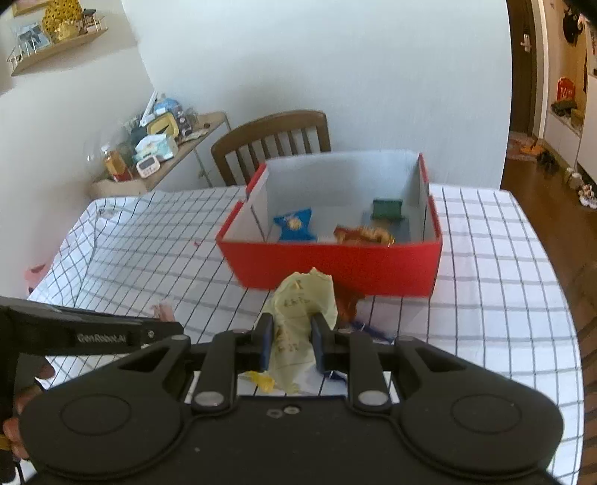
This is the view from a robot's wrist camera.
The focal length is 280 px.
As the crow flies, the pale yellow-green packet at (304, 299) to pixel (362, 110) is 112.1 cm.
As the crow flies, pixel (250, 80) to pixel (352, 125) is 49.0 cm.
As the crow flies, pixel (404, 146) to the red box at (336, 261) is 101.5 cm.
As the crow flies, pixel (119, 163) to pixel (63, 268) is 40.9 cm.
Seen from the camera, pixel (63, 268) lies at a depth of 60.4 cm.
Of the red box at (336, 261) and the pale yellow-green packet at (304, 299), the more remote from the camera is the red box.
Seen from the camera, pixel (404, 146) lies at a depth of 109.6 cm.
